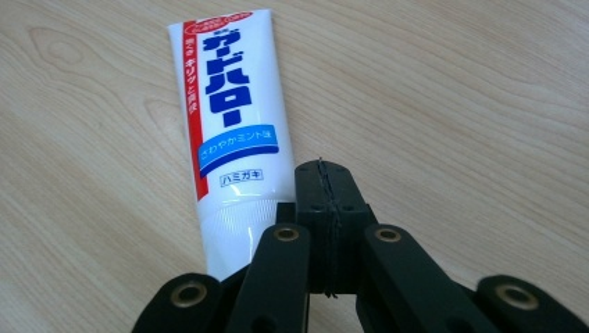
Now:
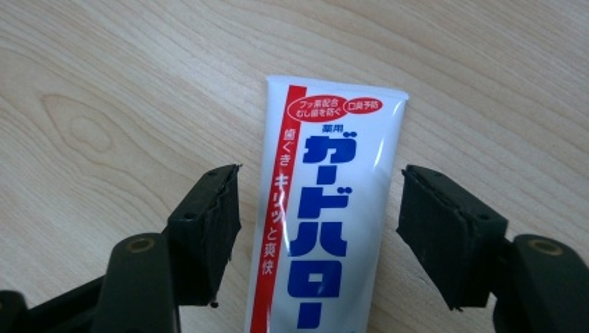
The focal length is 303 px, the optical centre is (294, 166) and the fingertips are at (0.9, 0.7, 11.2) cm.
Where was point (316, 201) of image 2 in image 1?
[219, 64]
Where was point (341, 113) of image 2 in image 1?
[224, 23]
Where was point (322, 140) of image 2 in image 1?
[215, 38]
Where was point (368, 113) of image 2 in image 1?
[244, 18]
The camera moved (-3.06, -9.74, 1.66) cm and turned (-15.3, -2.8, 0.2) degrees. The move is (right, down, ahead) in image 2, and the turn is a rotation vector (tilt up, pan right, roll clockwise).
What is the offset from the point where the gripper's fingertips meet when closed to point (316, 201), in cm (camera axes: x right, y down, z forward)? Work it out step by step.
In image 1: (219, 64)
Lens distortion: small
Without the rotation = (219, 64) rotated by (15.3, 2.8, -0.2) degrees = (225, -35)
Shift in y = -35 − 201 = -236 px
Pixels from centre = -35 − 166 = -201 px
Depth = (focal length × move down − pixels from centre × move ahead) / shift = (303 × (-9.74) − (-201) × 1.66) / (-236) = (-2951.22 − (-333.66)) / (-236) = -2617.56 / (-236) = 11.1 cm
Right of the camera = (x − centre x) × depth / focal length = (316 − 294) × 11.1 / 303 = 0.8 cm
Down from the camera = (y − centre y) × depth / focal length = (201 − 166) × 11.1 / 303 = 1.3 cm
From the fingertips = (right, down, depth) − fingertips = (0.8, 1.3, 11.1) − (0.9, 0.7, 11.2) = (-0.1, 0.6, -0.1) cm
Would closing now pinch that exact spot? yes
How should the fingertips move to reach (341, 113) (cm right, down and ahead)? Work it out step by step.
In image 1: (224, 23)
Lens distortion: small
Without the rotation = (224, 23) rotated by (15.3, 2.8, -0.2) degrees = (227, -91)
Shift in y = -91 − 113 = -204 px
Pixels from centre = -91 − 166 = -257 px
Depth = (focal length × move down − pixels from centre × move ahead) / shift = (303 × (-9.74) − (-257) × 1.66) / (-204) = (-2951.22 − (-426.62)) / (-204) = -2524.6 / (-204) = 12.4 cm
Right of the camera = (x − centre x) × depth / focal length = (341 − 294) × 12.4 / 303 = 1.9 cm
Down from the camera = (y − centre y) × depth / focal length = (113 − 166) × 12.4 / 303 = -2.2 cm
From the fingertips = (right, down, depth) − fingertips = (1.9, -2.2, 12.4) − (0.9, 0.7, 11.2) = (1.0, -2.9, 1.2) cm
Would closing now pinch that exact spot? no
